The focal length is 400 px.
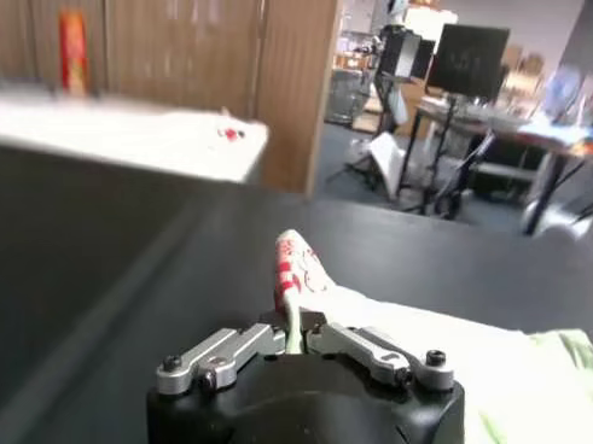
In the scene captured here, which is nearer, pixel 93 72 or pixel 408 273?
pixel 408 273

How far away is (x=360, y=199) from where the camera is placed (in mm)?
3171

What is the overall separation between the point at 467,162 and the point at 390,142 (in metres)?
1.314

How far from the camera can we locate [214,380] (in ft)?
0.496

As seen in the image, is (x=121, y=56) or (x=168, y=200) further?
(x=121, y=56)

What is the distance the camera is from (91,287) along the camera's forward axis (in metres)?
0.320

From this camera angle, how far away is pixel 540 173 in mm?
3759

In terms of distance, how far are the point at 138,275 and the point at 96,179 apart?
0.256 metres

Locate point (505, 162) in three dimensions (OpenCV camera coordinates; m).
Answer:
(1.993, -0.570, 3.883)

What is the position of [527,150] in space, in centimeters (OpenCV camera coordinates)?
(214.7, -66.8, 379.4)

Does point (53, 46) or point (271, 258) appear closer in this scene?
point (271, 258)

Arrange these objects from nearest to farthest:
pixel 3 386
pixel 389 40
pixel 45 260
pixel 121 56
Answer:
pixel 3 386, pixel 45 260, pixel 121 56, pixel 389 40

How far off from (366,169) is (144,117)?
2980 mm

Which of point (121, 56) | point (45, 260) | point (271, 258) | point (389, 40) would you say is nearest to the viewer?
point (45, 260)

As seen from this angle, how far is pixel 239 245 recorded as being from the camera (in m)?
0.435

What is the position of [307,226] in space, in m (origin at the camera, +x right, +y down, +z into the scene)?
(0.013, 0.006, 0.513)

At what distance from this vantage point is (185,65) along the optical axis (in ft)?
4.244

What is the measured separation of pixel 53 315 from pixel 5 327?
3.0 cm

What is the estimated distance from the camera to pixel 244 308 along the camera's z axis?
33.6 centimetres

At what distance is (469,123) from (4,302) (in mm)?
2494

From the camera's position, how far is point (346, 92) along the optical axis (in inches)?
241.91

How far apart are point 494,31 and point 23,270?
2.299 m

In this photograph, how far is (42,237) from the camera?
1.238 feet
